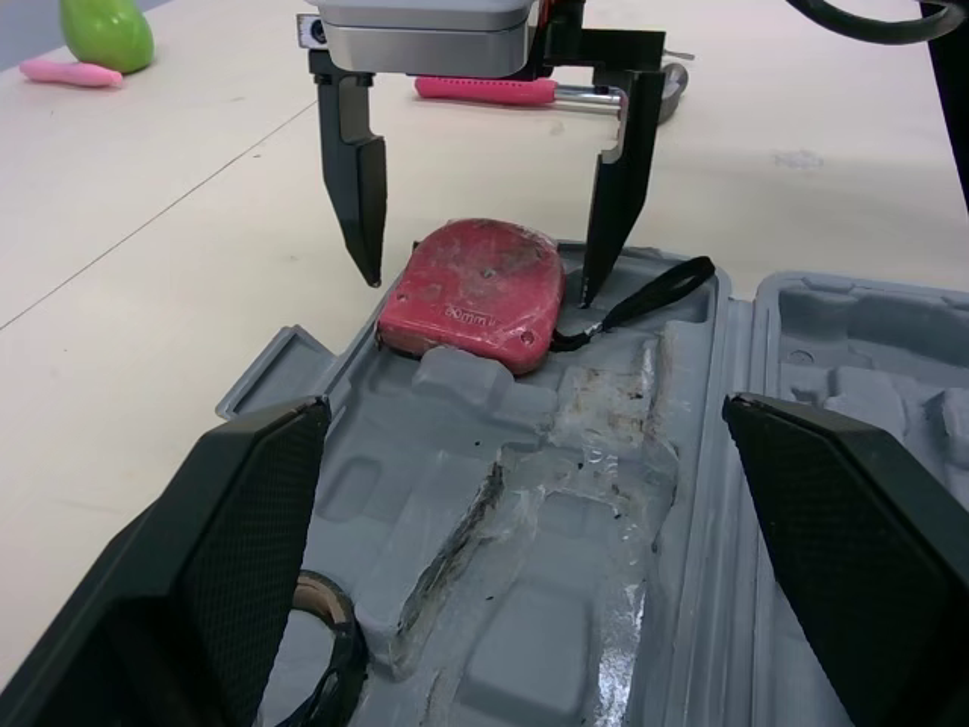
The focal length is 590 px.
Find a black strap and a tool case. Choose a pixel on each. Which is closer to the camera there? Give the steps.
Black strap: at (644, 291), depth ~ 21.2 cm
Tool case: at (530, 636), depth ~ 13.9 cm
Comparison: 13.9 < 21.2
Answer: tool case
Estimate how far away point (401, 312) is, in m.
0.205
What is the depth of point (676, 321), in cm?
20.0
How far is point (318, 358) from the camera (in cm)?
20.0
